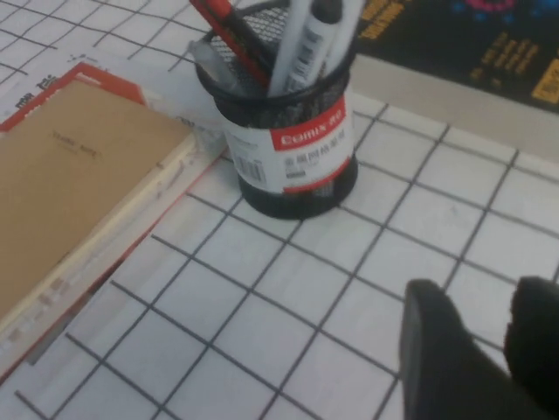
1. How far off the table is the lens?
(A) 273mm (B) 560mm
(A)
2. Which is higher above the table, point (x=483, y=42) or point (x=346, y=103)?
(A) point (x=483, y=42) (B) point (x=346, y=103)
(B)
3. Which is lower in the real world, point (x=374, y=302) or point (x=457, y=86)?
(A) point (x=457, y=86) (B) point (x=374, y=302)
(B)
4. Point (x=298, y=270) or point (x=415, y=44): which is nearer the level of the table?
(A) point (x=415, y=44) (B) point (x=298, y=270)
(B)
